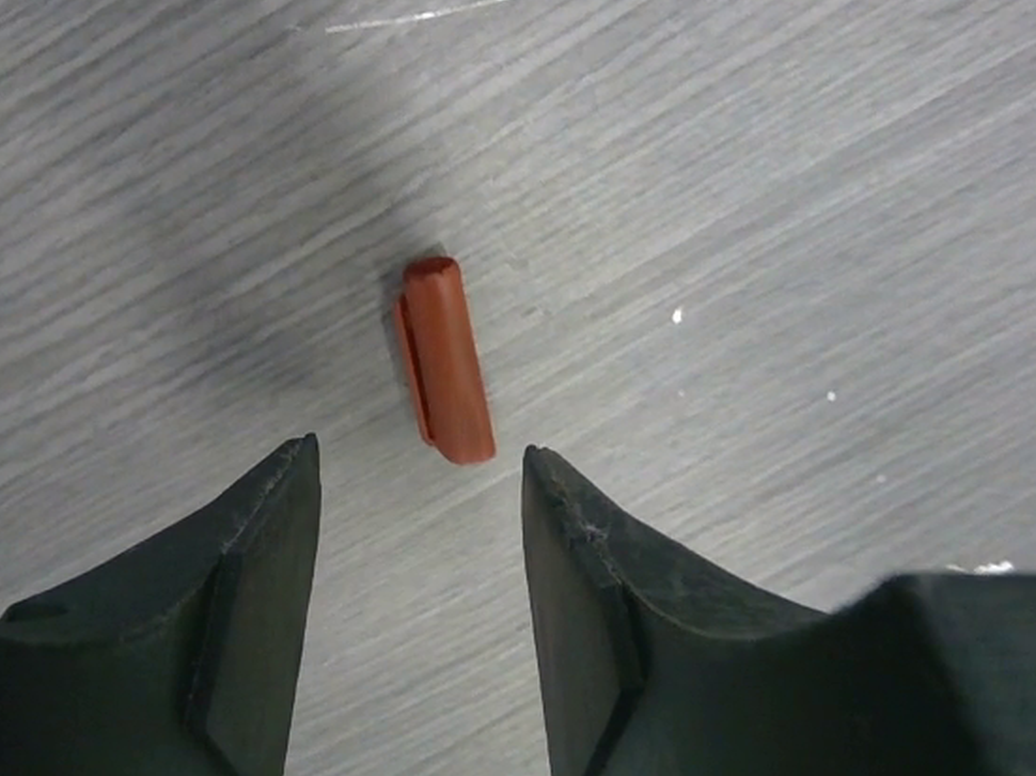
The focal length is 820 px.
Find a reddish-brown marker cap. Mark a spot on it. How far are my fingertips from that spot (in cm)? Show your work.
Where the fingertips would meet: at (418, 461), depth ≈ 14.9 cm
Reddish-brown marker cap: at (429, 310), depth ≈ 15.4 cm
Ahead = object depth − fingertip depth = 15.4 − 14.9 = 0.5 cm
Right of the fingertips ≈ 0.2 cm
Down from the fingertips ≈ -2.8 cm
Total distance = √(ahead² + right² + down²) = √(0.5² + 0.2² + (-2.8)²) = 2.9 cm
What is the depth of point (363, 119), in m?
0.15
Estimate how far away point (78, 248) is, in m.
0.15
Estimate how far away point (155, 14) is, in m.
0.13
